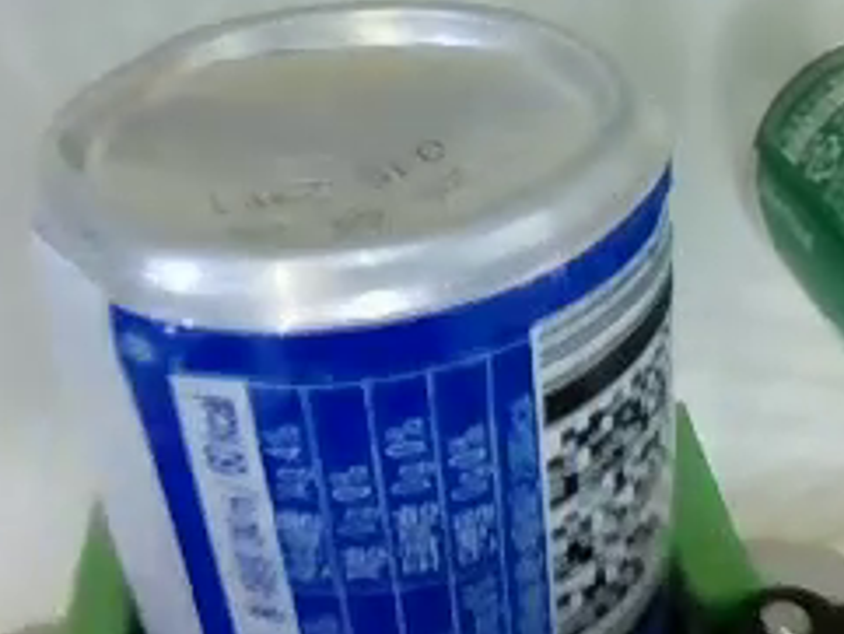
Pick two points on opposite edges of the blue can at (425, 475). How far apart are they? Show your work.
True size ≈ 4.9 cm
Opposite edges: (105, 493), (675, 462)
Apparent size = √((675 − 105)² + (493 − 462)²) = 571 px
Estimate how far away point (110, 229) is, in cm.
9.3
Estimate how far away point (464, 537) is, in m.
0.094
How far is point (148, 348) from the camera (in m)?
0.090
